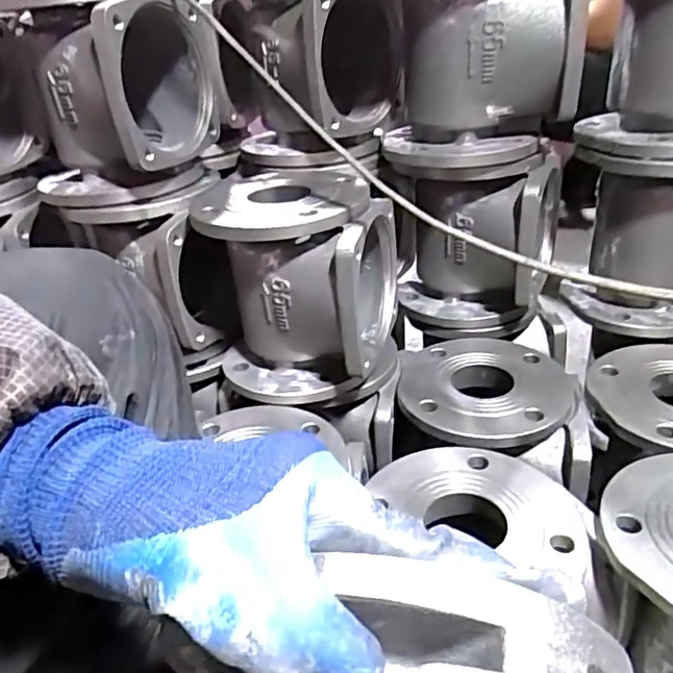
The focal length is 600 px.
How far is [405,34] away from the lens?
24.66 inches

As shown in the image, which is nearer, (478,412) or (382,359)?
(478,412)

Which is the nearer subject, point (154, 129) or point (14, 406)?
point (14, 406)

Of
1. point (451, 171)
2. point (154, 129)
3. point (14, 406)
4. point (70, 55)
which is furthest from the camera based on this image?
point (154, 129)

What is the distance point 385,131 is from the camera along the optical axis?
0.72 meters

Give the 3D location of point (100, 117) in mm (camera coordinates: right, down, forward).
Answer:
(-226, -210, 577)

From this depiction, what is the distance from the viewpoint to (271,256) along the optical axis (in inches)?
22.92

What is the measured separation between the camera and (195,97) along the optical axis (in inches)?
26.93

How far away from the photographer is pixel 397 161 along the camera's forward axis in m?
0.66

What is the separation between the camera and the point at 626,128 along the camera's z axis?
61.3 cm

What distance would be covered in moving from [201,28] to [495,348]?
1.515 ft

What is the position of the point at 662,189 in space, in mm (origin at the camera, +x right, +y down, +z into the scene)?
(339, -154, 627)

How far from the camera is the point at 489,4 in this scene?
56.1 centimetres

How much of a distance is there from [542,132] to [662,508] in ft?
1.32

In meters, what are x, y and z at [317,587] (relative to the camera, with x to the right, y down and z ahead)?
(-0.006, 0.074, 0.178)

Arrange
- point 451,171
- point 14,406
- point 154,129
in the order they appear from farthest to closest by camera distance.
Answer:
point 154,129
point 451,171
point 14,406

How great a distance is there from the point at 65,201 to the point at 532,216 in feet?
1.61

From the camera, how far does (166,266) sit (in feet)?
2.01

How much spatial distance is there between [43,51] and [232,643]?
609 mm

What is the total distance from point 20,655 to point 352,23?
2.005 feet

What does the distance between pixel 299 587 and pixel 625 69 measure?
60.5 cm

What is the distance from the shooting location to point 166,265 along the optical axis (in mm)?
611
